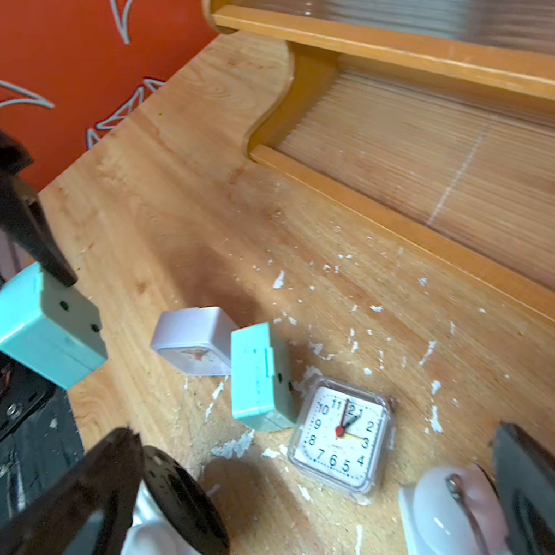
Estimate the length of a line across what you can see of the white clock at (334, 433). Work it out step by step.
Physical size ≈ 6.5 cm
Opposite edges: (298, 421), (387, 451)
Size in the image = √((387 - 298)² + (451 - 421)²) = 94 px
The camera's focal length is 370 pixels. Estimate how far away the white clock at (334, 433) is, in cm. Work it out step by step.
Depth = focal length × physical size / size in the image = 370 × 6.5 / 94 = 25.6 cm
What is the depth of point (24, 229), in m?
0.249
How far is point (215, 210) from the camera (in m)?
0.450
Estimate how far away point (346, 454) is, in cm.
24.8
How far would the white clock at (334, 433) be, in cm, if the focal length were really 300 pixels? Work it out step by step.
Depth = focal length × physical size / size in the image = 300 × 6.5 / 94 = 20.7 cm
